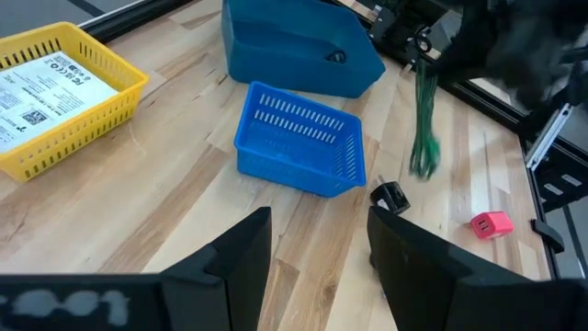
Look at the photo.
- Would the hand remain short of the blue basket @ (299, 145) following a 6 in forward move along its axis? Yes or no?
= yes
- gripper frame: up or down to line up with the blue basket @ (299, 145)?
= down
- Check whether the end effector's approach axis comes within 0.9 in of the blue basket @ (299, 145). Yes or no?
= no
